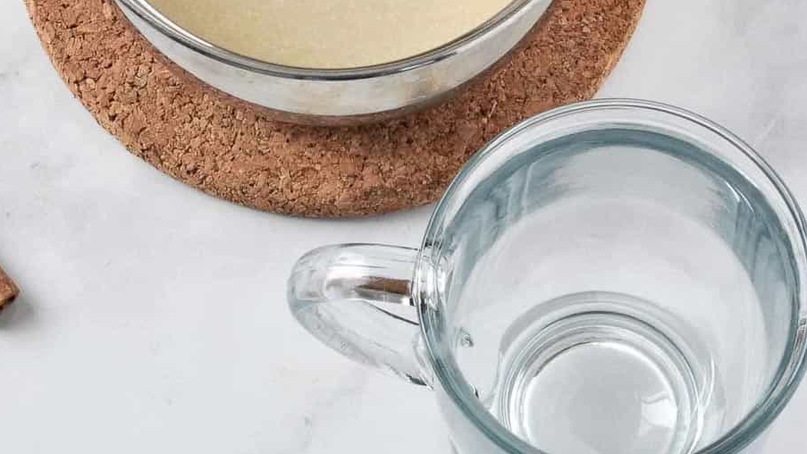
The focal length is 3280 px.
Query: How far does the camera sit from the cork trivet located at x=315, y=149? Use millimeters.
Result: Maybe 945 mm.
